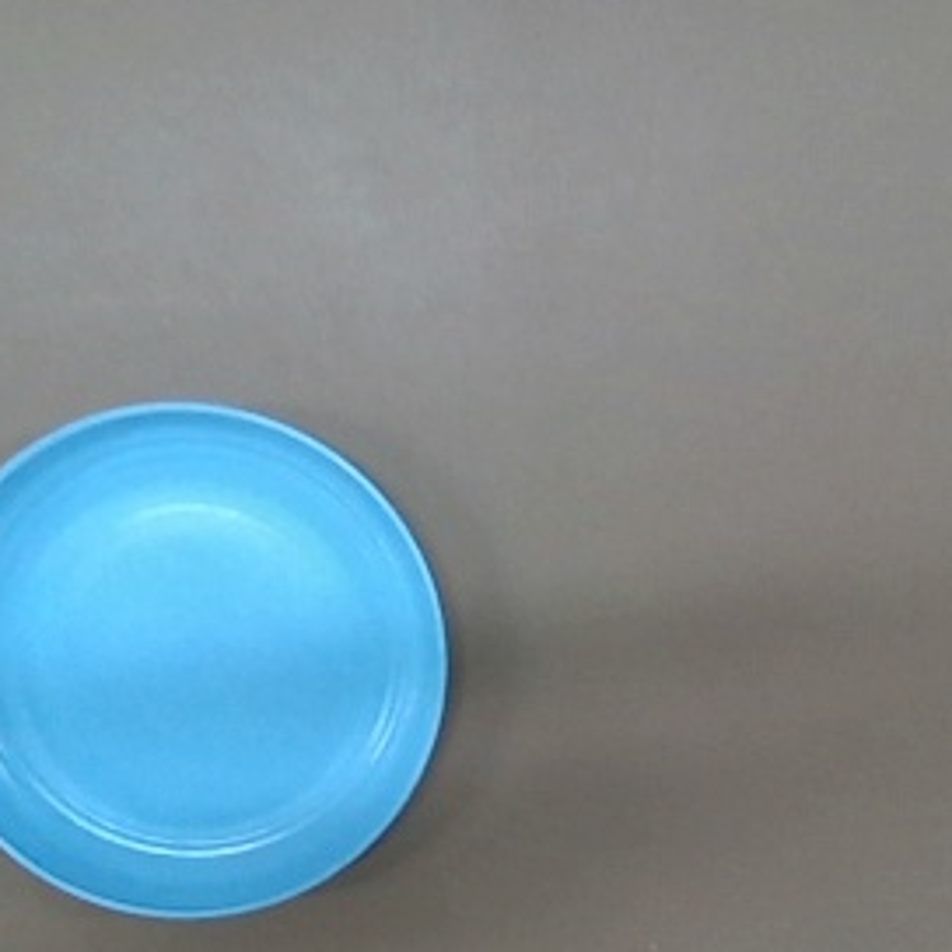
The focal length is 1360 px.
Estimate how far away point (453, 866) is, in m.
0.549
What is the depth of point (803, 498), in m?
0.542
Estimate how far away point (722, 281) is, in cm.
52.9
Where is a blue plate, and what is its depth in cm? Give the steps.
Pixel: (180, 649)
Edge pixels: (182, 407), (182, 915)
Size in the image = 915 - 407 = 508 px
Actual size ≈ 19.4 cm
Distance = focal length × actual size / size in the image = 1360 × 19.4 / 508 = 51.9 cm
